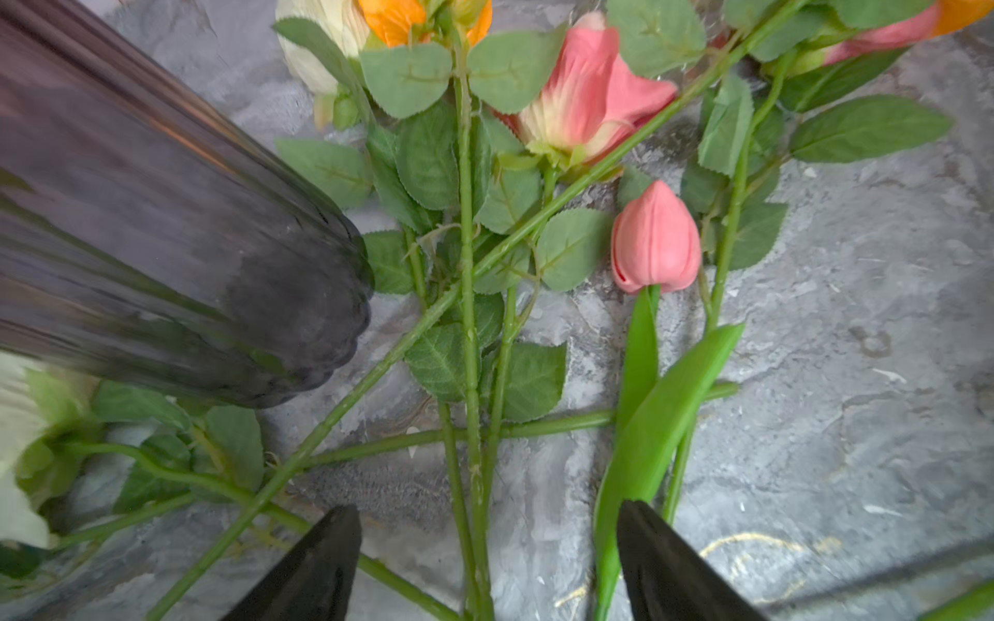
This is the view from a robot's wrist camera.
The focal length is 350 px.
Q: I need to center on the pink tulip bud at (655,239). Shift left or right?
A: right
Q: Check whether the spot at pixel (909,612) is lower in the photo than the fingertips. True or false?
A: true
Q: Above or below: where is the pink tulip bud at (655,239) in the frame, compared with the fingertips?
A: above
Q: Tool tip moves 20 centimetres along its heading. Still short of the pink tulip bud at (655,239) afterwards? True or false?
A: false
